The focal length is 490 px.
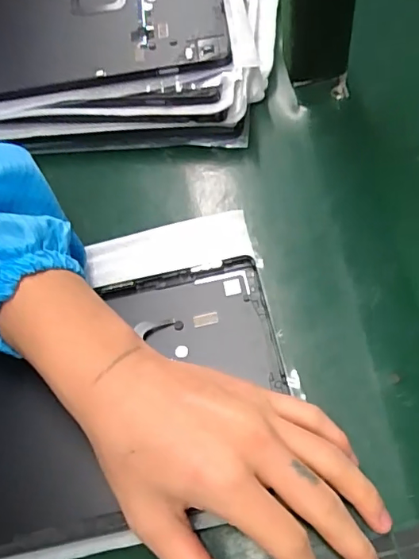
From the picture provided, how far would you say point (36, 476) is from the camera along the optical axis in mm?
284

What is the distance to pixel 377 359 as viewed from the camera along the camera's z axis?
283mm

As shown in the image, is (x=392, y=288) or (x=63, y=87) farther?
(x=63, y=87)

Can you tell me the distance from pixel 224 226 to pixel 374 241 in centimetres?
10.1

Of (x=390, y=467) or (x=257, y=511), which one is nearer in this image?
(x=257, y=511)

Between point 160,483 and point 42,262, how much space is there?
142 mm

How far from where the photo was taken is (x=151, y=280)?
330 mm

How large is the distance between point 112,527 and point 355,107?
0.351 m

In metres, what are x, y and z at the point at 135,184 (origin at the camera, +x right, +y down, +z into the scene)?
(-0.055, -0.069, 0.391)

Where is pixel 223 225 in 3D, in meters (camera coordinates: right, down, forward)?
(0.010, -0.035, 0.341)

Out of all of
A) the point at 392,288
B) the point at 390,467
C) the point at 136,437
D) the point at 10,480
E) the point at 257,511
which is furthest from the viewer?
the point at 392,288

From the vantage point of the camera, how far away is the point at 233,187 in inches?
14.69

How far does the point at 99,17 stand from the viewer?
17.79 inches

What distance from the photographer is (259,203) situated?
0.359 metres

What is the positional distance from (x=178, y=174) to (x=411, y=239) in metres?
0.176

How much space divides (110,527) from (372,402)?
0.524 feet

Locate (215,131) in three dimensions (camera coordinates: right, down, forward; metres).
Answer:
(0.006, -0.107, 0.385)

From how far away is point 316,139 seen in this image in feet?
1.263

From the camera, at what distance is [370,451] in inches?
10.07

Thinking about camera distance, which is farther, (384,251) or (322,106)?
(322,106)

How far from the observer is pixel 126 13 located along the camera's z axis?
442 millimetres

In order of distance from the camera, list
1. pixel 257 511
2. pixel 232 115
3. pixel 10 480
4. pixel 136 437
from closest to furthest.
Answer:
1. pixel 257 511
2. pixel 136 437
3. pixel 10 480
4. pixel 232 115
